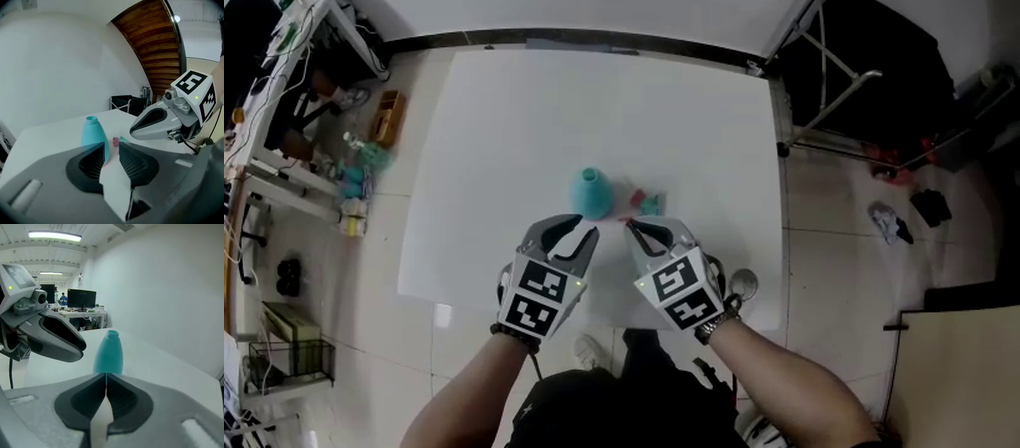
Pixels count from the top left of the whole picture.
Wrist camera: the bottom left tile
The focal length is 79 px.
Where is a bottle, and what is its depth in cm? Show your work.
Pixel: (109, 353)
Endpoints: (97, 351), (122, 353)
Apparent size = √((122 − 97)² + (353 − 351)²) = 25 px
True size ≈ 5.4 cm
Distance = focal length × true size / apparent size = 79 × 5.4 / 25 = 17.1 cm
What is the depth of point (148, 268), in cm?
92.4
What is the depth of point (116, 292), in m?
1.56
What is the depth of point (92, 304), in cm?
170.8
